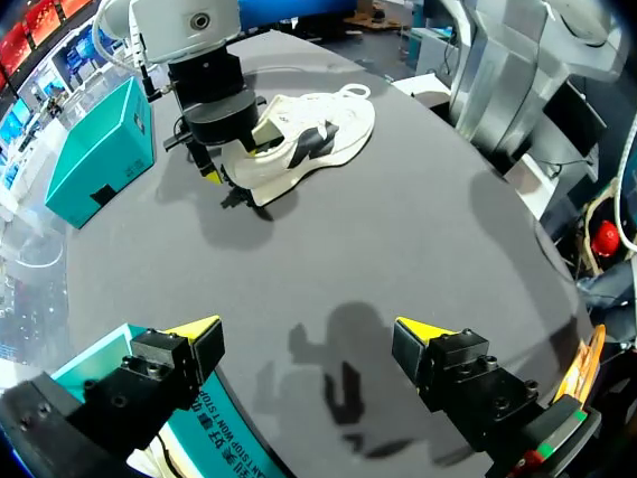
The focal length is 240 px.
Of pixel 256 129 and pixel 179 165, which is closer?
pixel 256 129

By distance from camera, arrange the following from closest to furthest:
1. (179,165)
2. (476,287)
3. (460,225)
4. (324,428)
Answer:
(324,428) → (476,287) → (460,225) → (179,165)

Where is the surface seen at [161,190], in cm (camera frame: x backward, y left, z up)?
(-39.7, 31.7, 9.6)

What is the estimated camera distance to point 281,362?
10.71 inches

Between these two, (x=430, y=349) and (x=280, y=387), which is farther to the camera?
(x=280, y=387)

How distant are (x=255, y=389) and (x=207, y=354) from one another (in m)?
0.22

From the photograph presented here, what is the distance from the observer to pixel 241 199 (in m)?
0.37

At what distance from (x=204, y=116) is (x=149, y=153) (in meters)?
0.39

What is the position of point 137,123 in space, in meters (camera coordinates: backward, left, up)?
(-0.386, 0.429, 0.270)

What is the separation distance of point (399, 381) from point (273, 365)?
0.16 metres

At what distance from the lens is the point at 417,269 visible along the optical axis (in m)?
0.31

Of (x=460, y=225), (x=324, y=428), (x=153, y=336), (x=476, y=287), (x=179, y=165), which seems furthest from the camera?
(x=179, y=165)

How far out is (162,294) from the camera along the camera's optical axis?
1.027ft

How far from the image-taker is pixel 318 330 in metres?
0.29

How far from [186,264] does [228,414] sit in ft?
0.76

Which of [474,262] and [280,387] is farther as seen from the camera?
[474,262]

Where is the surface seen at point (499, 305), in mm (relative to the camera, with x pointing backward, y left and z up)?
(-275, -279, -103)

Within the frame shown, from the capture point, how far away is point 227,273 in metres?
0.32

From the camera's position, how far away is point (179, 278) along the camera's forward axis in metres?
0.32

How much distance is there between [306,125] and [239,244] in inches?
7.85

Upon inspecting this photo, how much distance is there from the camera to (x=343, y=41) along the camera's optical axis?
2249 millimetres

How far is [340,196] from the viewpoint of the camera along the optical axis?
0.36 meters

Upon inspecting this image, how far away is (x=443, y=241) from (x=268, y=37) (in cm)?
102.3
